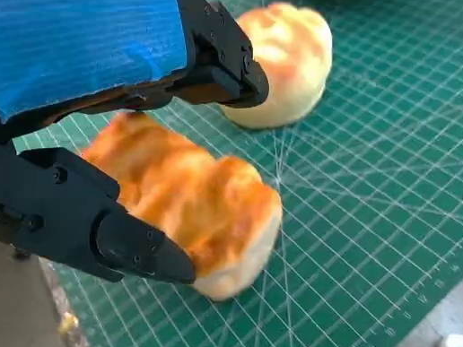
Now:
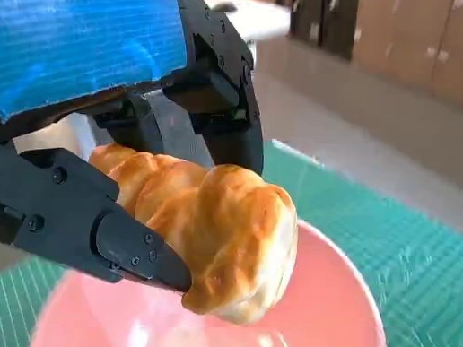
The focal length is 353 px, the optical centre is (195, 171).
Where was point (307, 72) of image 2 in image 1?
out of view
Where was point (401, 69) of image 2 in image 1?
out of view
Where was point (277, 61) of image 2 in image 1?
out of view
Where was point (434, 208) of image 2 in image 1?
out of view
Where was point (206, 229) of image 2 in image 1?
moved
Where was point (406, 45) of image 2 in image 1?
out of view
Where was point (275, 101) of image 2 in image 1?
out of view
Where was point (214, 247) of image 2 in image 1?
moved
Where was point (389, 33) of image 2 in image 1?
out of view
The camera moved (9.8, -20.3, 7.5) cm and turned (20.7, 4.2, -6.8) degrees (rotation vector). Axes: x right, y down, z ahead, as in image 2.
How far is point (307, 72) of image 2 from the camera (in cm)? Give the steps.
Match in image 1: out of view, so can't triangulate
Depth ≈ 258.5 cm
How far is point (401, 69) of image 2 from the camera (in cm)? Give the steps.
Match in image 1: out of view, so can't triangulate
Depth ≈ 206.9 cm
